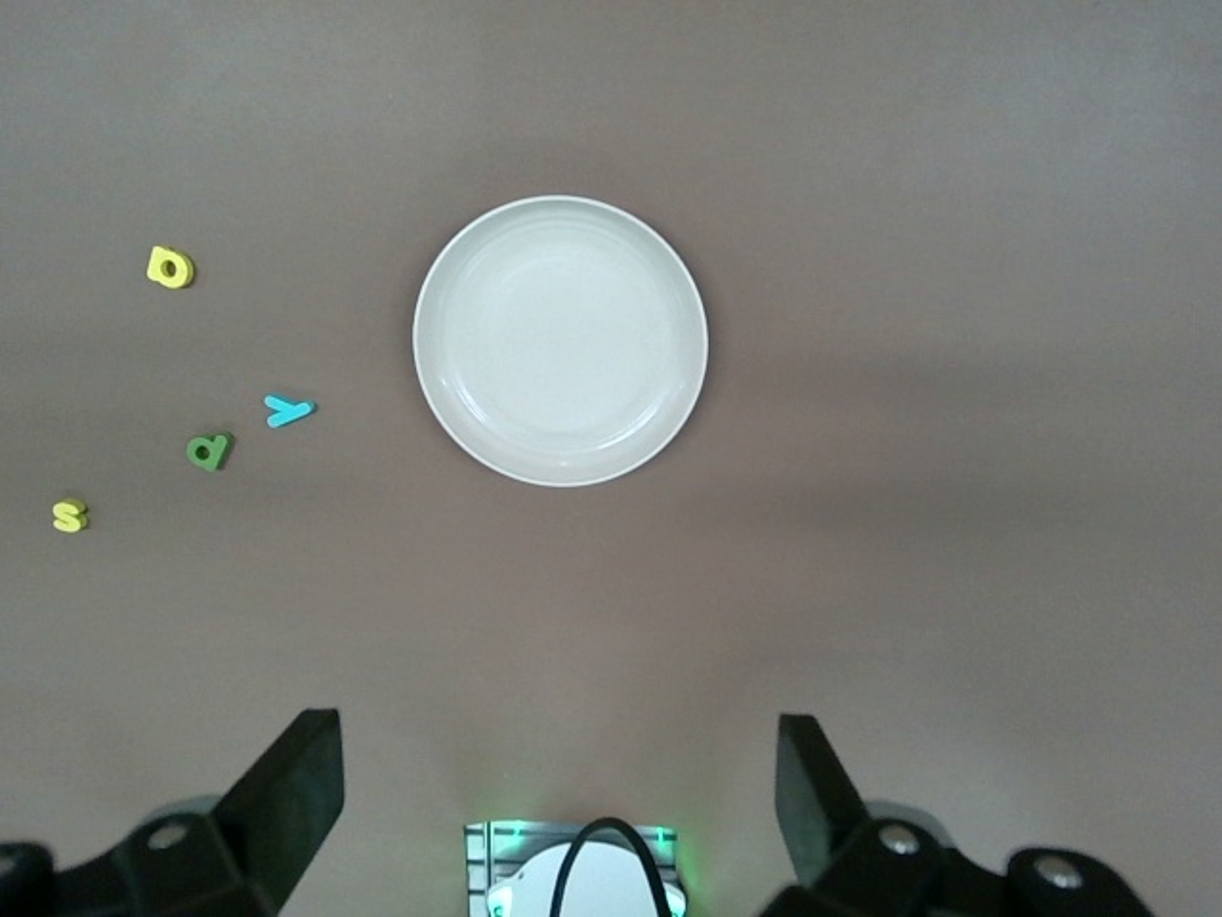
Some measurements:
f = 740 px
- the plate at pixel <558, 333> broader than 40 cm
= nope
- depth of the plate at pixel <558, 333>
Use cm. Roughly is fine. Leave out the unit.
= 51
